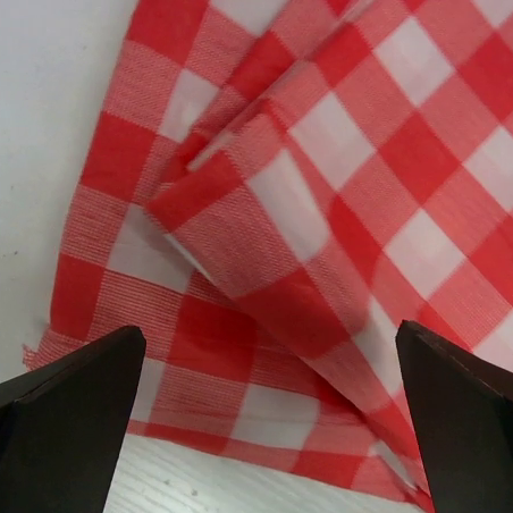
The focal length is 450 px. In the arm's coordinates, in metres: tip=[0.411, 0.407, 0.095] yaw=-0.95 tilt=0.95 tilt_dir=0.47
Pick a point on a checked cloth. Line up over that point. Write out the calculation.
Checked cloth: pixel (346, 176)
Spot straight below the gripper: (265, 331)
Error right in the image ≈ 0.038 m
Error up in the image ≈ 0.062 m
Image right, in the arm's axes = (cos(yaw), sin(yaw)) = (cos(-0.95), sin(-0.95)) = (0.582, -0.813)
Image up, in the arm's axes = (-sin(yaw), cos(yaw)) = (0.813, 0.582)
Move = error right · image right + error up · image up = 0.038 · (0.582, -0.813) + 0.062 · (0.813, 0.582) = (0.073, 0.005) m
Goal = tip + move = (0.411, 0.407) + (0.073, 0.005) = (0.484, 0.412) m
Distance to move = √(0.073² + 0.005²) = 0.073 m
Already lined up (within 0.02 m)? 0.073 ≥ 0.02, so no
